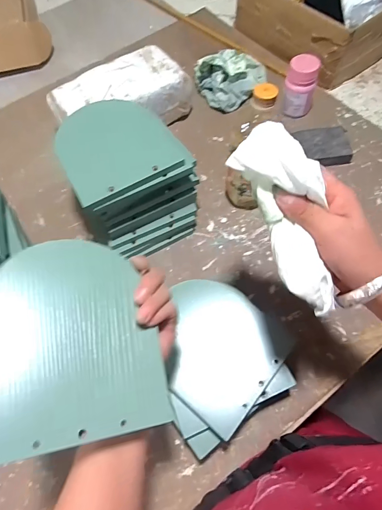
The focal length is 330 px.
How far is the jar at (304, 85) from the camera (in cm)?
61.6
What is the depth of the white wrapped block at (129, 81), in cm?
62.5
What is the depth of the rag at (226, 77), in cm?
66.4
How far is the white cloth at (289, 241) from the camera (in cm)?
27.6
